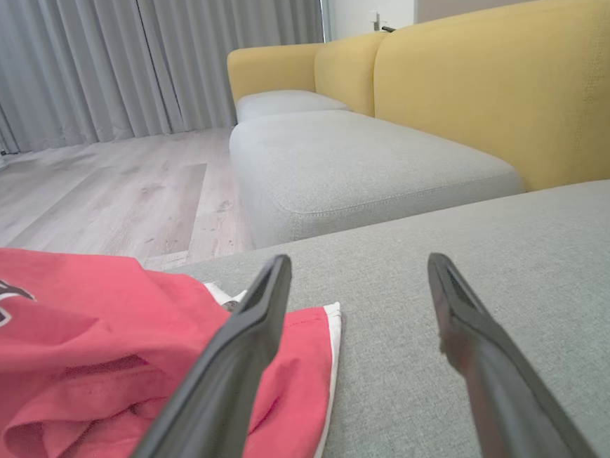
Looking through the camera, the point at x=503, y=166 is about 0.69 m away.
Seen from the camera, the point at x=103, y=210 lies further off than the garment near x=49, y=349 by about 1.54 m.
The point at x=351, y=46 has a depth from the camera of 1.76 m.
